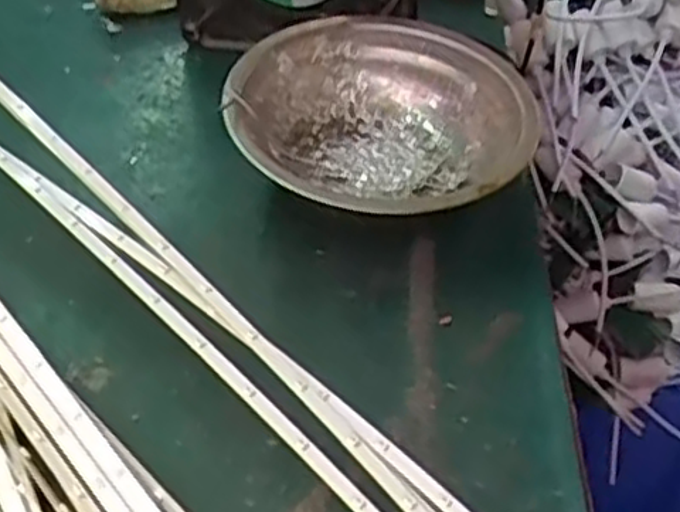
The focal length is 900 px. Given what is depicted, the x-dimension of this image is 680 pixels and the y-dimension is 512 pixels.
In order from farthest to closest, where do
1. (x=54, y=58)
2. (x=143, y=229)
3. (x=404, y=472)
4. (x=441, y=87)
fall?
(x=54, y=58)
(x=441, y=87)
(x=143, y=229)
(x=404, y=472)

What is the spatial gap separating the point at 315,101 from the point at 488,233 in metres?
0.108

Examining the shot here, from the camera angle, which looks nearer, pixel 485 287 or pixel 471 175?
pixel 485 287

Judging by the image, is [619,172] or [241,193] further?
[619,172]

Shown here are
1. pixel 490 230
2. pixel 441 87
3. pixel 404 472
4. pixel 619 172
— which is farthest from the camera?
pixel 619 172

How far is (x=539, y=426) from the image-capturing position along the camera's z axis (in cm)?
30.8

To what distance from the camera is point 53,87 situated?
453mm

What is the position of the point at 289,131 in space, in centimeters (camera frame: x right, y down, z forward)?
(-2.3, -5.7, 41.1)

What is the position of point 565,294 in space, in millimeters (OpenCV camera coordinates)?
(206, 35, 819)

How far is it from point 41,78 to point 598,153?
535 mm

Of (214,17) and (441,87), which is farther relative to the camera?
(214,17)

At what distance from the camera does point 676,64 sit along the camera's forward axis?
36.09 inches

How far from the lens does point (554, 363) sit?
32.4cm

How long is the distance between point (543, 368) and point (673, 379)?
24.22 inches

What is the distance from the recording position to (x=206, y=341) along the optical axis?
0.986 feet

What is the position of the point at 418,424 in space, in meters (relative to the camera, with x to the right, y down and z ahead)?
(0.027, 0.057, 0.308)

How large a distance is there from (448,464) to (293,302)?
9.6 centimetres

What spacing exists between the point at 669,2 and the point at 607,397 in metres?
0.373

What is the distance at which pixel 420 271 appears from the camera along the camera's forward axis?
356 mm

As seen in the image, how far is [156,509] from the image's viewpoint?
0.271 meters

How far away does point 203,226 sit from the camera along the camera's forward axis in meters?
0.382

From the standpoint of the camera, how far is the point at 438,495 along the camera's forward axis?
271mm

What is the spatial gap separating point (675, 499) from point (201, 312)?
0.803 metres
